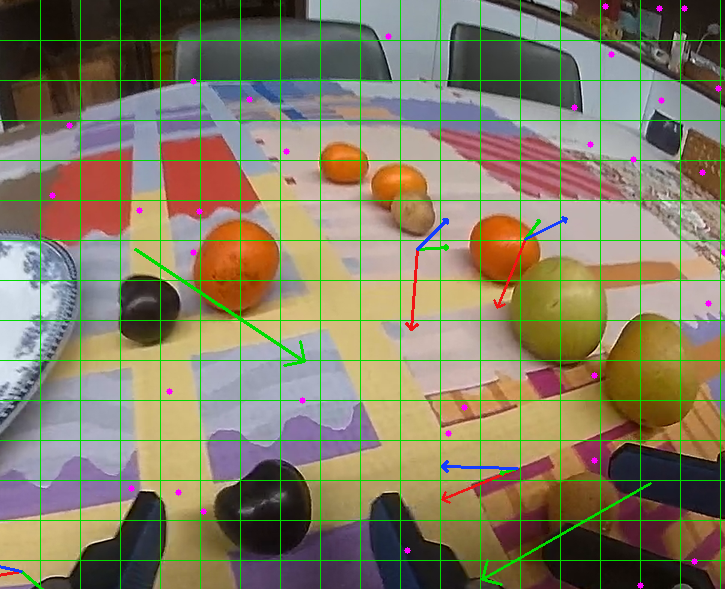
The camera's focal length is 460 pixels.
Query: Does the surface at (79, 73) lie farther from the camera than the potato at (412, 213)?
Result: yes
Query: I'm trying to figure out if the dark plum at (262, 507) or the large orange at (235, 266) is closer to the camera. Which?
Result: the dark plum
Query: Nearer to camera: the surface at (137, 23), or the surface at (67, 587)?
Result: the surface at (67, 587)
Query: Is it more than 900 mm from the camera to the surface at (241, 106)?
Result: no
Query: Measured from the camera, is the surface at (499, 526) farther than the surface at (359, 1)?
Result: no
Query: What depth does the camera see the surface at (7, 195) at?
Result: about 305 mm
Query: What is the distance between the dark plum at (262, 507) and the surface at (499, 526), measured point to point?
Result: about 83 mm
